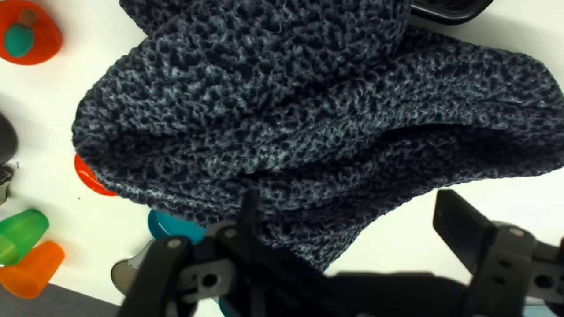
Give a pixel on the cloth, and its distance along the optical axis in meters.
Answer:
(282, 109), 0.271 meters

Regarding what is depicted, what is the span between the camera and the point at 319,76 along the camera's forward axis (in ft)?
0.898

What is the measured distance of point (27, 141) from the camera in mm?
537

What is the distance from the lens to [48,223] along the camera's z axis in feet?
2.020

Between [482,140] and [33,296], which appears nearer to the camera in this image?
[482,140]

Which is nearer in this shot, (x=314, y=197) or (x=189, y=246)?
(x=189, y=246)

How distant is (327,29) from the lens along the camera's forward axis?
254 millimetres

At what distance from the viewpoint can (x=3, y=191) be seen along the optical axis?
1.874 feet

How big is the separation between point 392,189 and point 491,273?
0.240 m

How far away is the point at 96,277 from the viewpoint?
67.4 cm

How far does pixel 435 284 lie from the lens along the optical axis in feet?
0.303

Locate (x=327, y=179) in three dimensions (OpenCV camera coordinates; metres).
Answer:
(0.041, 0.018, 0.299)

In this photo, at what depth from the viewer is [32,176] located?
57.1 cm

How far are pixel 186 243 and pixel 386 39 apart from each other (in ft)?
0.763

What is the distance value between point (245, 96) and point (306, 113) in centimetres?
5.4

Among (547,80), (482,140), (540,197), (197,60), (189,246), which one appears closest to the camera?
(189,246)

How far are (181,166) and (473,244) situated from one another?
0.218 meters

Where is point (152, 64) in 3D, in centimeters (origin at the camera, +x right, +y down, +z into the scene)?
(-10.8, -7.9, 26.6)
